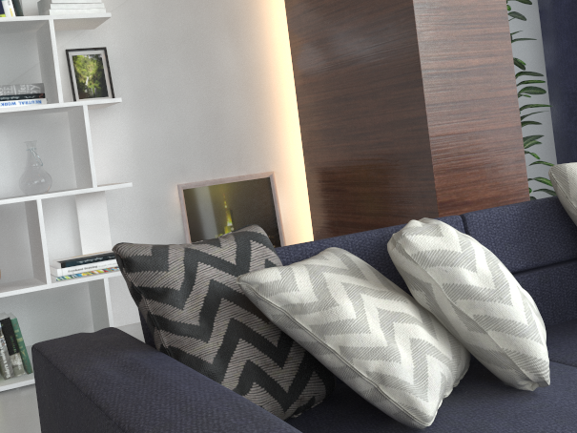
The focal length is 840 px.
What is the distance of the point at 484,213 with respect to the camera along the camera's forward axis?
2.09 m

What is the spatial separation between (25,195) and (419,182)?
1.67 metres

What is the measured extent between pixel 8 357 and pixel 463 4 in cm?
228

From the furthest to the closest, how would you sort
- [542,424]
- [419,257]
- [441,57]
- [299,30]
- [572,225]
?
[299,30]
[441,57]
[572,225]
[419,257]
[542,424]

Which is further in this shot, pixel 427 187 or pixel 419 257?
pixel 427 187

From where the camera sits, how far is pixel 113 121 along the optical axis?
3806 mm

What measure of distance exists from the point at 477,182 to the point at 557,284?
1179mm

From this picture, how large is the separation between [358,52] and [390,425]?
2.28 metres

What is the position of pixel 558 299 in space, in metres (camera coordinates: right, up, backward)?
(0.68, -0.21, -2.14)

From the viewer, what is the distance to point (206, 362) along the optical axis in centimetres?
147

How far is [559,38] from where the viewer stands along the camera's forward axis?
4.62m

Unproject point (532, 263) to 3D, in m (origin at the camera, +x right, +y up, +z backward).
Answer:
(0.61, -0.12, -2.11)

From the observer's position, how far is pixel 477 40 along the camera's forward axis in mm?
3260

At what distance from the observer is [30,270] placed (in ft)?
12.0

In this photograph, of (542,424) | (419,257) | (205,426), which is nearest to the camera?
(205,426)

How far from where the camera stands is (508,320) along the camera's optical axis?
1611 mm

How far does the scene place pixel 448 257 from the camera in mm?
1636

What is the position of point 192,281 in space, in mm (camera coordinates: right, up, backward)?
(-173, -116, -1526)

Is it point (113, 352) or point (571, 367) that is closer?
point (113, 352)

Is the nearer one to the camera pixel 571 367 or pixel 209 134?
pixel 571 367

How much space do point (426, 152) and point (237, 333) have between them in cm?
183

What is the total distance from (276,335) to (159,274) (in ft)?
0.85

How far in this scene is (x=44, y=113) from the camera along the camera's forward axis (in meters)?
3.61
